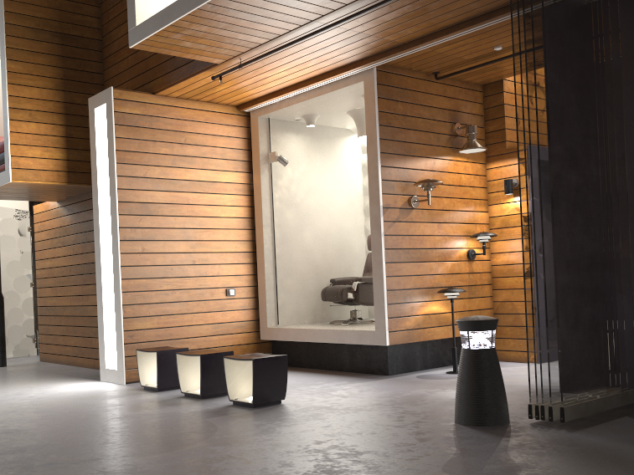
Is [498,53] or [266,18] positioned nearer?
[266,18]

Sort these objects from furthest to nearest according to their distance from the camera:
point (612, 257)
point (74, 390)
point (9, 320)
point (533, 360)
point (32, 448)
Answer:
point (9, 320) > point (74, 390) > point (612, 257) > point (533, 360) > point (32, 448)

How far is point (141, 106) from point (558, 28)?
14.9 ft

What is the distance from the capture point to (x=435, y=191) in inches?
306

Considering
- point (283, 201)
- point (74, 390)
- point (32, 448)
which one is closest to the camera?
point (32, 448)

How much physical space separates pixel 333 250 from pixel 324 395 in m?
3.32

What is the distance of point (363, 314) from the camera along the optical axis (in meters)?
9.57

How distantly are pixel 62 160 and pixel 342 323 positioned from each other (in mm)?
3728

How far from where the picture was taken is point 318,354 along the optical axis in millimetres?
8147

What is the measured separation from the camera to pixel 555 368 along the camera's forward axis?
15.5 ft

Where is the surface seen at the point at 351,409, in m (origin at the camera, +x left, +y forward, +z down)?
(-0.26, 5.51, 1.29)

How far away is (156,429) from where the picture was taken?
16.4 ft

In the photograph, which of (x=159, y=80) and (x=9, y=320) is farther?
(x=9, y=320)

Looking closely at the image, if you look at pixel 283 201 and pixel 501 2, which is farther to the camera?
pixel 283 201

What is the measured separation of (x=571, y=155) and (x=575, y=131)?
0.17 metres

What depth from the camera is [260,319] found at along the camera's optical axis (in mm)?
8624

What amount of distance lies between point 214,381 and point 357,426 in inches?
74.5

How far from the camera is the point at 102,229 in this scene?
7.84 m

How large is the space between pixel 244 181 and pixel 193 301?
1.57 meters

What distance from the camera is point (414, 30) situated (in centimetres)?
645

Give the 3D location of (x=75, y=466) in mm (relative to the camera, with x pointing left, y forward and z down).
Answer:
(1338, 3997, 1270)

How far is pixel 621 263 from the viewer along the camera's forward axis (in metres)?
5.21

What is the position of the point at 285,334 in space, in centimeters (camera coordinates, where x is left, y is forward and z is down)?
(36, 828, 110)
